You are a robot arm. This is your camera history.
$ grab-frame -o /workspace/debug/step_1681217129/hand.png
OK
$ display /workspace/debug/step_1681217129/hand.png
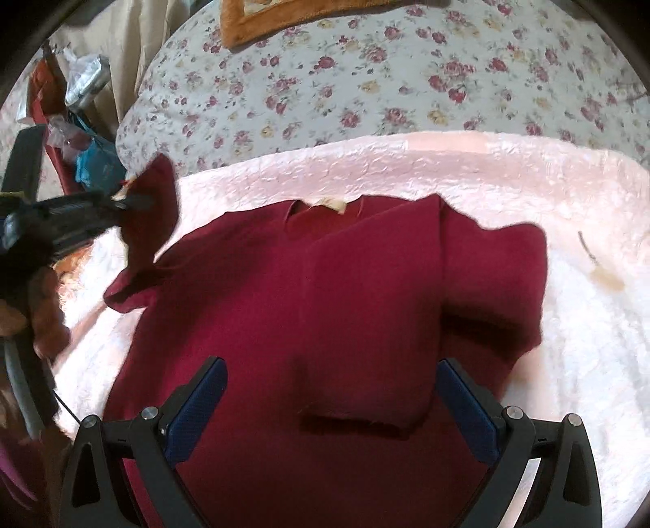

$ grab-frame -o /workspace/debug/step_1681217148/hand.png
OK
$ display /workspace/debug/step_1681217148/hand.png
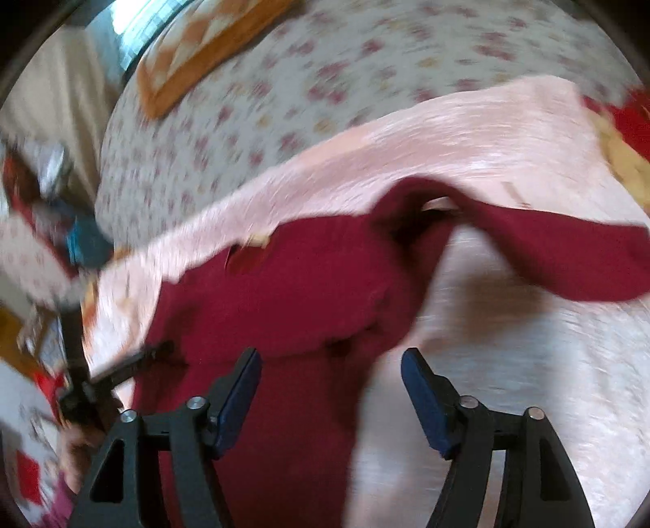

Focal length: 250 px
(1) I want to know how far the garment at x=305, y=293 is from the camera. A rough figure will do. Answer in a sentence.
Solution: From the viewpoint of this photo, the garment at x=305, y=293 is 21 cm away.
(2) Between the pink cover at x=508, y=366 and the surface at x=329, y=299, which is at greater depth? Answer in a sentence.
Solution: As for the pink cover at x=508, y=366 and the surface at x=329, y=299, the farther away is the surface at x=329, y=299.
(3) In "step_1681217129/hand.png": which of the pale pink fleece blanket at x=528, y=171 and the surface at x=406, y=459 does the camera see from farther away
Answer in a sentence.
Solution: For the pale pink fleece blanket at x=528, y=171 versus the surface at x=406, y=459, the deeper object is the pale pink fleece blanket at x=528, y=171.
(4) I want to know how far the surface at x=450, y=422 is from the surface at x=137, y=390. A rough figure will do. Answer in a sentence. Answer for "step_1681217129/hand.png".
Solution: The distance from the surface at x=450, y=422 to the surface at x=137, y=390 is 27 cm.
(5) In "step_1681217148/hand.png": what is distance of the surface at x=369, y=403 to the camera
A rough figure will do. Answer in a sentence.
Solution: The surface at x=369, y=403 sits 14 cm from the camera.
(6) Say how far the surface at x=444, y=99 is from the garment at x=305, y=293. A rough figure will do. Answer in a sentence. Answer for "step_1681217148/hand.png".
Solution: The vector from the surface at x=444, y=99 to the garment at x=305, y=293 has a length of 27 cm.
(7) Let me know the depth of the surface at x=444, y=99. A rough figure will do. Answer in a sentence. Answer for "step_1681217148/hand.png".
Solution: The scene depth at the surface at x=444, y=99 is 20 cm.
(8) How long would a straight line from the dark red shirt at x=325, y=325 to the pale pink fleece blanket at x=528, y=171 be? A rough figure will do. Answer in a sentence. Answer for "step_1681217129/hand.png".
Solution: The vector from the dark red shirt at x=325, y=325 to the pale pink fleece blanket at x=528, y=171 has a length of 29 cm.
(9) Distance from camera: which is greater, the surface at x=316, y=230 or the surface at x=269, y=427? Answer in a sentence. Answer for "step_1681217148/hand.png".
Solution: Of the surface at x=316, y=230 and the surface at x=269, y=427, the more distant from the viewpoint is the surface at x=316, y=230.
